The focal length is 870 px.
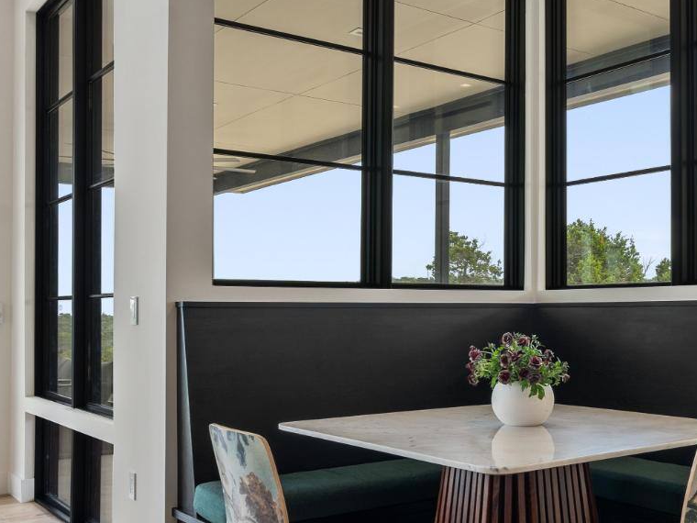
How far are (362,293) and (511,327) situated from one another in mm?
796

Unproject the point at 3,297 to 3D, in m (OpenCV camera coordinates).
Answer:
(-2.07, 0.25, 5.81)

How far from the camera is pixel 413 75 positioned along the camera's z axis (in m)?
4.49

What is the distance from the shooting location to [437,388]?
3960 millimetres

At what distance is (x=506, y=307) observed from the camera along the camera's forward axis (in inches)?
171

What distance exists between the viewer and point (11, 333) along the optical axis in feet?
19.1

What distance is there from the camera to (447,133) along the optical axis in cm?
455

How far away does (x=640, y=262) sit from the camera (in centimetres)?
416

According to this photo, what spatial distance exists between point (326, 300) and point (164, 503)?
109 centimetres

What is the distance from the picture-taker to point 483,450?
2.38m

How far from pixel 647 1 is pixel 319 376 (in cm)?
243

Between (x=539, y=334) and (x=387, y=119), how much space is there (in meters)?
1.32

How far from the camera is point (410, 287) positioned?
4.33m

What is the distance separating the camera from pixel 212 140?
365cm

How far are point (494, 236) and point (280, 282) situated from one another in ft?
4.29

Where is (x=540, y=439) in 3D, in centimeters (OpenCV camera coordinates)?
(59, 54, 256)

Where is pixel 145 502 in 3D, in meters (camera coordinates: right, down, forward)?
(-0.80, 1.00, 3.69)

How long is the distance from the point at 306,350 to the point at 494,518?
51.7 inches

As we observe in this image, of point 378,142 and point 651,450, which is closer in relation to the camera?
point 651,450
